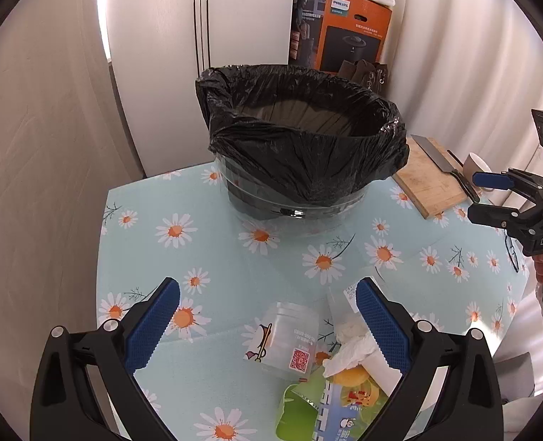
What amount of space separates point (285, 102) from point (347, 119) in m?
0.11

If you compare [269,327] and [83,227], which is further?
[83,227]

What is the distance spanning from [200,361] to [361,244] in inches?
11.09

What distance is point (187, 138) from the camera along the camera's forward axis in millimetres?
1262

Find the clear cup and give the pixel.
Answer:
[289, 337]

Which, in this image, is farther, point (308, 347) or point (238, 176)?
point (238, 176)

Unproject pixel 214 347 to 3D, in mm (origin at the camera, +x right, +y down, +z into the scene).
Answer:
(-67, 151, 223)

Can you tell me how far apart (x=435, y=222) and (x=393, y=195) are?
0.11 m

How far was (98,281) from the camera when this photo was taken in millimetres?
250

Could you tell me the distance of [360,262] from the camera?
0.999 feet

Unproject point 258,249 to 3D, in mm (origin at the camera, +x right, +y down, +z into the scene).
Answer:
(-19, 41, 309)

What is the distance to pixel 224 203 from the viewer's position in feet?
1.17

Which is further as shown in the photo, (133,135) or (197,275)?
(133,135)

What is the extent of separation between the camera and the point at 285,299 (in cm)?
26.7

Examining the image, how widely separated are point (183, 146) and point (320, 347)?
1389 mm

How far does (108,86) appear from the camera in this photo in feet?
2.36

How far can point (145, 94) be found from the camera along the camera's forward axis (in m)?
0.92

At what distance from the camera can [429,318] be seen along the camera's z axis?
0.25 m
